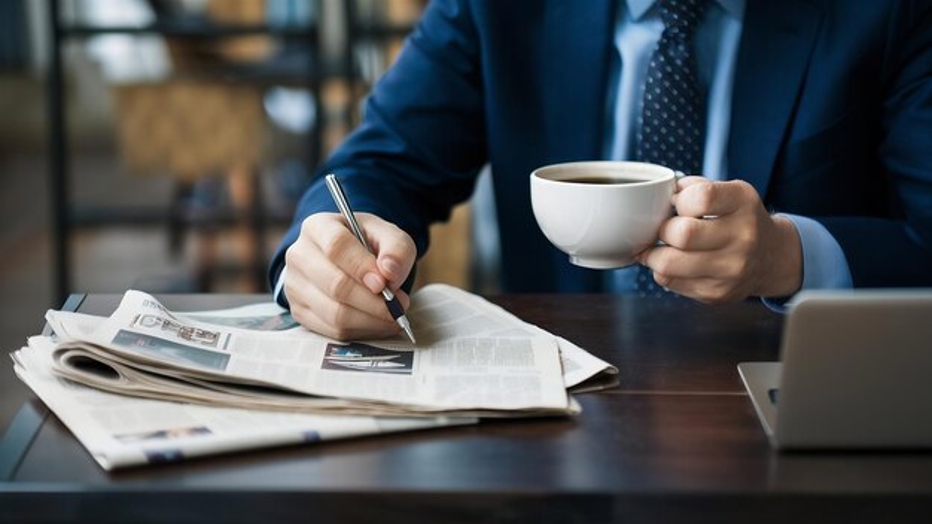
Prompt: Estimate the white coffee cup at (602, 209)'s real width, not how big it looks in the image. Reply in plain English.
Response: The breadth of the white coffee cup at (602, 209) is about 10 centimetres.

Prompt: please estimate depth for the silver pen at (362, 238)
Reply in plain English.
Response: The distance between the lens and the silver pen at (362, 238) is 138 centimetres.

Prompt: If you stretched a string from the white coffee cup at (602, 209) straight to the silver pen at (362, 238), how long would it be? Reply in plain English.
Response: As the crow flies, the white coffee cup at (602, 209) to the silver pen at (362, 238) is 19 centimetres.

Prompt: What length does the silver pen at (362, 238) have? Reply in plain English.
Response: A ruler laid along the silver pen at (362, 238) would read about 13 centimetres.

Prompt: distance camera the white coffee cup at (602, 209)
Reply in plain English.
Response: From where the picture was taken, the white coffee cup at (602, 209) is about 131 centimetres away.

